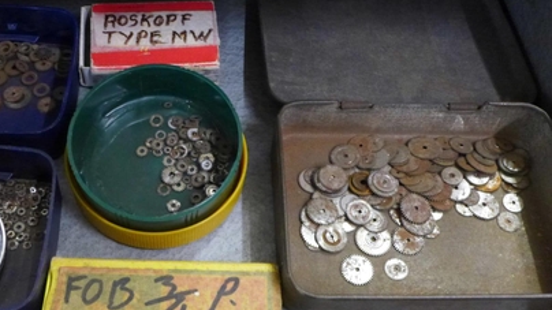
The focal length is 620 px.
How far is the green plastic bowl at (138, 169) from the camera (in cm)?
23.7
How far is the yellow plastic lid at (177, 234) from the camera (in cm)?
21.6
